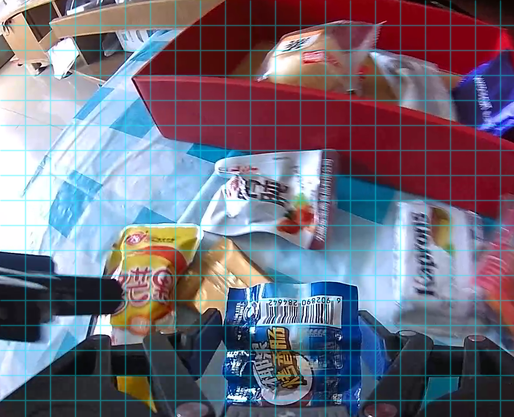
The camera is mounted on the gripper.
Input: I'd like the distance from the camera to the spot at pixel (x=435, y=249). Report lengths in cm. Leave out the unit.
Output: 16
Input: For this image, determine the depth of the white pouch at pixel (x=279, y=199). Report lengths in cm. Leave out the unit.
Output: 21
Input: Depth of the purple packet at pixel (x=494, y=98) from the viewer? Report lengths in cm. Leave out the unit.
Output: 17
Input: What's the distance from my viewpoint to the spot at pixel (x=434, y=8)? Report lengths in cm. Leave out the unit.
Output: 23
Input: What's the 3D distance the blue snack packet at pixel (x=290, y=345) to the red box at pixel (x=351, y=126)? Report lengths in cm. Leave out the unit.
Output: 13
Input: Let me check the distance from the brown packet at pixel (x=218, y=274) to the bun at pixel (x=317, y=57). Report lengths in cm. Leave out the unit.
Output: 15
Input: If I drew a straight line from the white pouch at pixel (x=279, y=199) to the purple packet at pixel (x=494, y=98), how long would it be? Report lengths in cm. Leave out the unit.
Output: 17
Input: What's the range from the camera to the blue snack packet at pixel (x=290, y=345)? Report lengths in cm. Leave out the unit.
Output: 12
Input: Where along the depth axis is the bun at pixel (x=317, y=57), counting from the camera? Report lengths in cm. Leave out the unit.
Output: 19
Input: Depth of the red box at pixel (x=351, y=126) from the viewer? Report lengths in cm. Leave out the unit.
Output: 18
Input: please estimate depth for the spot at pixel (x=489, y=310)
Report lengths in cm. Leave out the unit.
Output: 13
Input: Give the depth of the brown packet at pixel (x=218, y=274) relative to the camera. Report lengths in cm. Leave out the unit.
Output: 19
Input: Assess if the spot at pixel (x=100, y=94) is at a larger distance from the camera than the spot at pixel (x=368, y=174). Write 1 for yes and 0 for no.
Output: 1
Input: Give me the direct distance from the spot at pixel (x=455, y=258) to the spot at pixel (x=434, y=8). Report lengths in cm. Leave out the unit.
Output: 24
